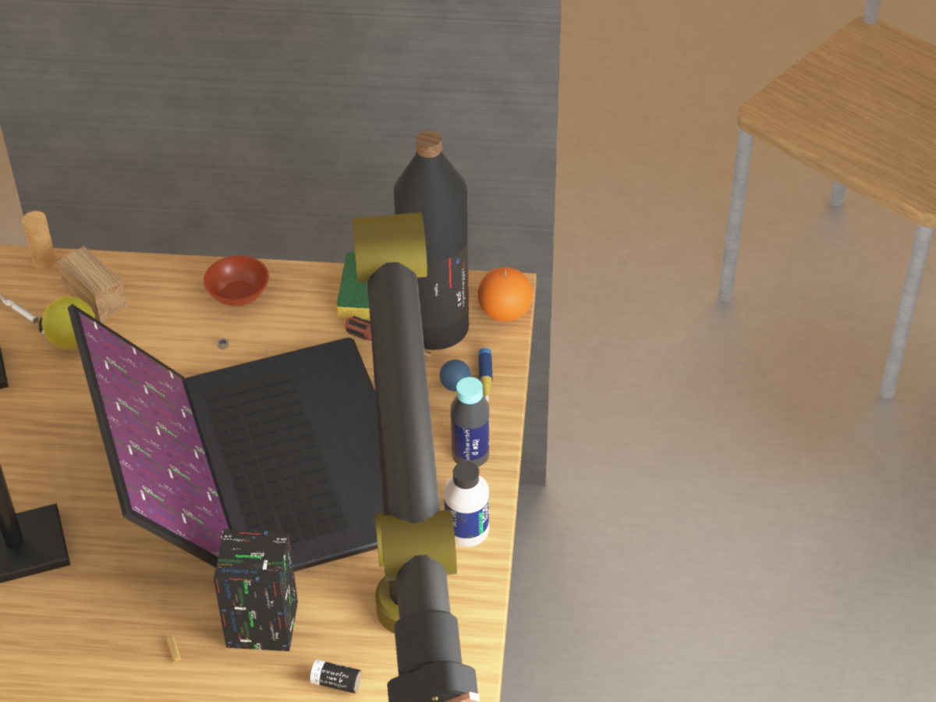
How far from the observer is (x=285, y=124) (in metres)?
2.702

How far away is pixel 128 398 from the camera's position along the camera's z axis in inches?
82.14

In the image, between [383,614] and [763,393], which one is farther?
[763,393]

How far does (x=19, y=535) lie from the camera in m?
2.073

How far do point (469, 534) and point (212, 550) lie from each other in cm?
29.3

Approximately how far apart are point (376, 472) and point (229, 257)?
1.338ft

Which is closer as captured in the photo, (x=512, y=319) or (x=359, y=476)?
(x=359, y=476)

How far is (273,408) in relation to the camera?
7.316 feet

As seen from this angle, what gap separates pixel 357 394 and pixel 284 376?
0.097m

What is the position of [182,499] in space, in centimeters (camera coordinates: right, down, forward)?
(-32.0, 16.7, 203.6)

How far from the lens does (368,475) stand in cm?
215.5

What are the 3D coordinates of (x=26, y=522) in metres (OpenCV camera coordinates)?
(-0.512, 0.199, 2.108)

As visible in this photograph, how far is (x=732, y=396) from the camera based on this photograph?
3407 millimetres

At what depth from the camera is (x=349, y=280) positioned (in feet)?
7.749

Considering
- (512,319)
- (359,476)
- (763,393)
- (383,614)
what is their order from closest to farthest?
(383,614)
(359,476)
(512,319)
(763,393)

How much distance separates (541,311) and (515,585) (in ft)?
1.633

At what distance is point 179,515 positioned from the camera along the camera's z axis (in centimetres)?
200.4
